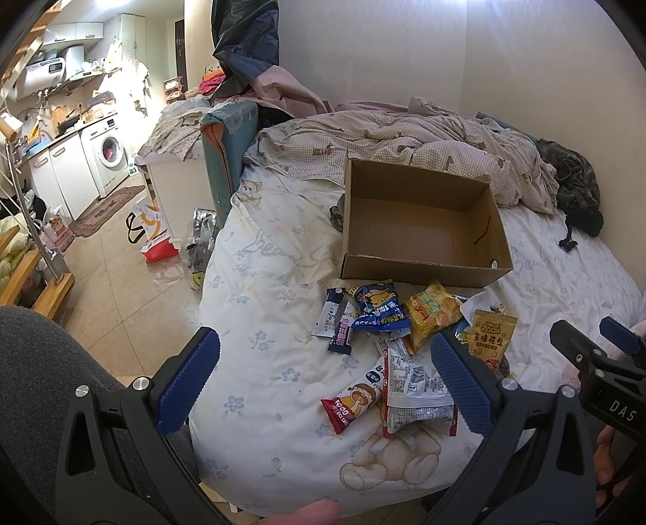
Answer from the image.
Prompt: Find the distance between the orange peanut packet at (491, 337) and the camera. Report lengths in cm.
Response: 24.6 cm.

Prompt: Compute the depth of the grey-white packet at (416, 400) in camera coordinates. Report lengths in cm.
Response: 20.5 cm.

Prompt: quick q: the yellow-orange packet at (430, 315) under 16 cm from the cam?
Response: No.

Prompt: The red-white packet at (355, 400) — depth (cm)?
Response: 23.7 cm.

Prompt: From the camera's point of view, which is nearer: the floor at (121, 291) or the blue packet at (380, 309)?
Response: The blue packet.

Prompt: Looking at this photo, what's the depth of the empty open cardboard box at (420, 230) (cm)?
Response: 45.2 cm.

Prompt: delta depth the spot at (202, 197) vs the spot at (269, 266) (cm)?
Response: 45.7 cm.

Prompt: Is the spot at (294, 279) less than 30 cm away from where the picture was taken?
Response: No.

